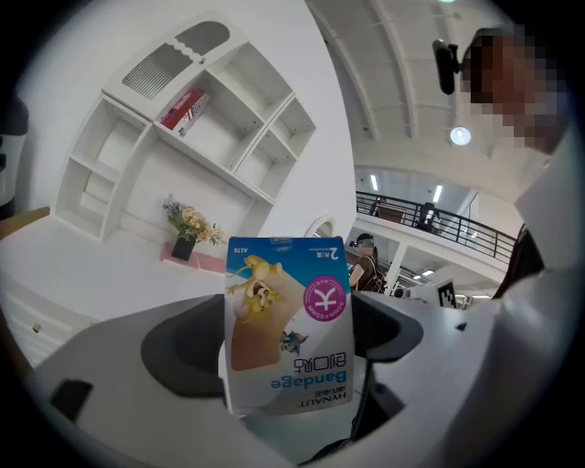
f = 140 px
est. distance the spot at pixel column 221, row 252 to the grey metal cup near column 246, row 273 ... Grey metal cup not visible
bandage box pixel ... column 288, row 321
